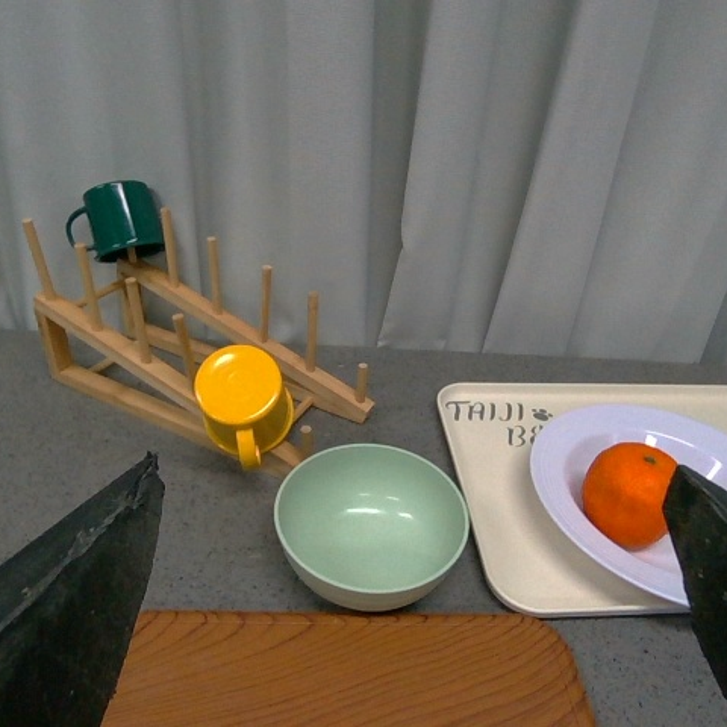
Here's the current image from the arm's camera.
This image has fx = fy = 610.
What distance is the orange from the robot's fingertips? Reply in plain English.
From the end effector fingertips to the orange it is 40.3 centimetres.

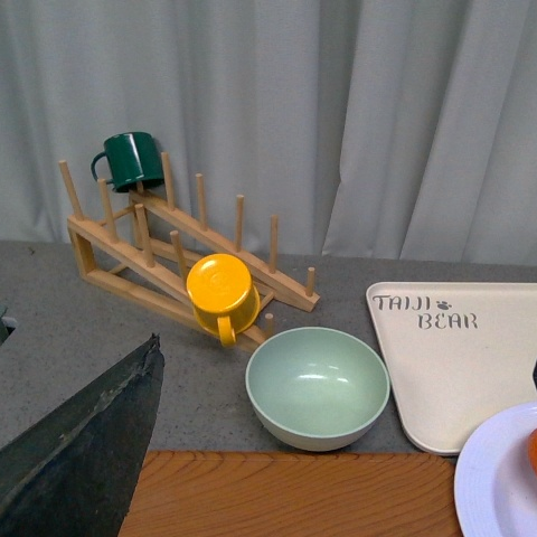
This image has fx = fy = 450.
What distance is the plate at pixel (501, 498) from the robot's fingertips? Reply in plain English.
From the end effector fingertips to the plate at pixel (501, 498) it is 34.6 centimetres.

